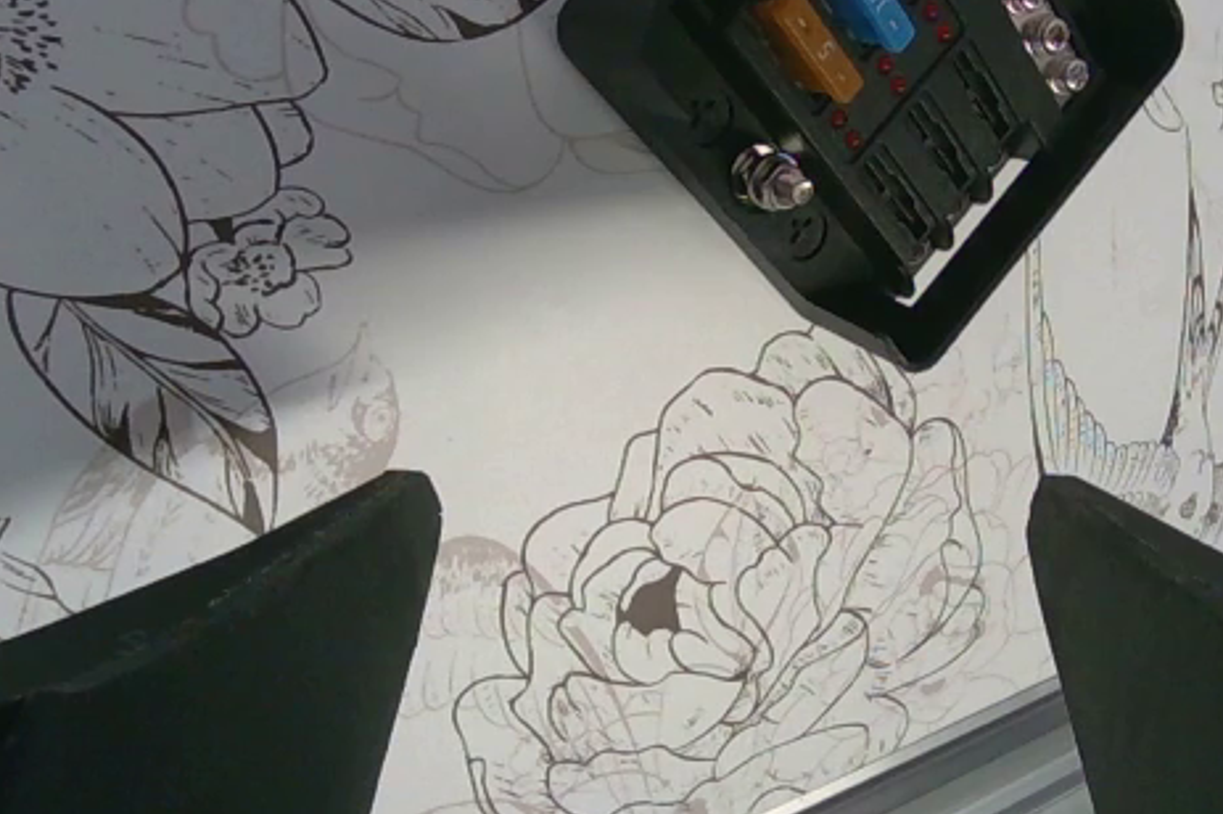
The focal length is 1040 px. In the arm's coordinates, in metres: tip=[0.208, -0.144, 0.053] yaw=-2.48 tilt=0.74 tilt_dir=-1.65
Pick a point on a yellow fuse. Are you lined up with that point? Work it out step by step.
Yellow fuse: at (793, 22)
Spot straight below the gripper: (561, 385)
Gap right in the picture ≈ 0.027 m
Gap up in the picture ≈ 0.064 m
Picture right, in the arm's axes = (cos(yaw), sin(yaw)) = (cos(-2.48), sin(-2.48)) = (-0.789, -0.614)
Picture up, in the arm's axes = (-sin(yaw), cos(yaw)) = (0.614, -0.789)
Move = gap right · picture right + gap up · picture up = 0.027 · (-0.789, -0.614) + 0.064 · (0.614, -0.789) = (0.018, -0.067) m
Target = tip + move = (0.208, -0.144) + (0.018, -0.067) = (0.226, -0.211) m
Length of the move = √(0.018² + (-0.067)²) = 0.069 m
Lined up (within 0.02 m)? 0.069 ≥ 0.02, so no
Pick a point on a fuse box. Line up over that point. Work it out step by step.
Fuse box: at (851, 27)
Spot straight below the gripper: (561, 385)
Gap right in the picture ≈ 0.042 m
Gap up in the picture ≈ 0.062 m
Picture right, in the arm's axes = (cos(yaw), sin(yaw)) = (cos(-2.48), sin(-2.48)) = (-0.789, -0.614)
Picture up, in the arm's axes = (-sin(yaw), cos(yaw)) = (0.614, -0.789)
Move = gap right · picture right + gap up · picture up = 0.042 · (-0.789, -0.614) + 0.062 · (0.614, -0.789) = (0.005, -0.075) m
Target = tip + move = (0.208, -0.144) + (0.005, -0.075) = (0.213, -0.219) m
Length of the move = √(0.005² + (-0.075)²) = 0.075 m
Lined up before moving (within 0.02 m)? 0.075 ≥ 0.02, so no
